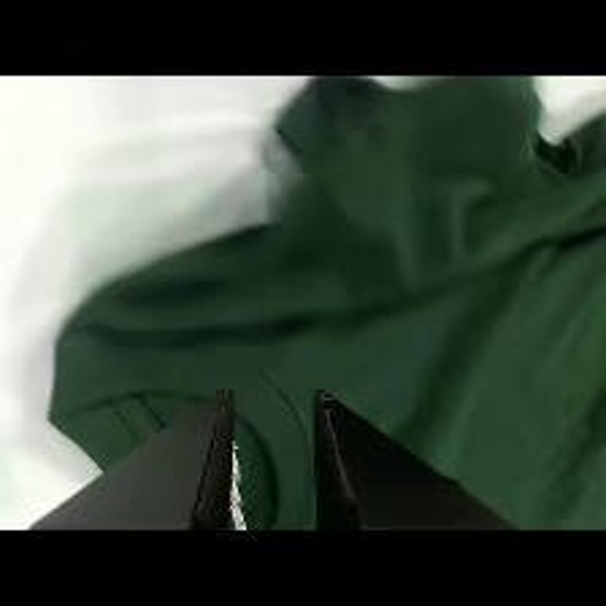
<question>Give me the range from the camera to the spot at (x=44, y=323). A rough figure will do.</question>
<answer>It's about 24 centimeters away.</answer>
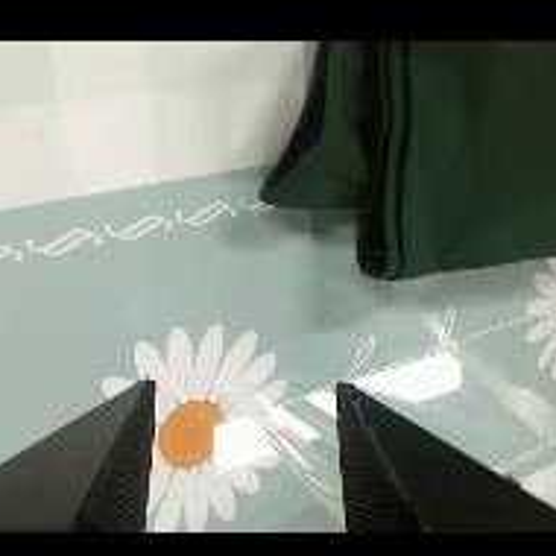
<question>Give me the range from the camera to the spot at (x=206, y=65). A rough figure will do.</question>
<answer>It's about 31 centimeters away.</answer>
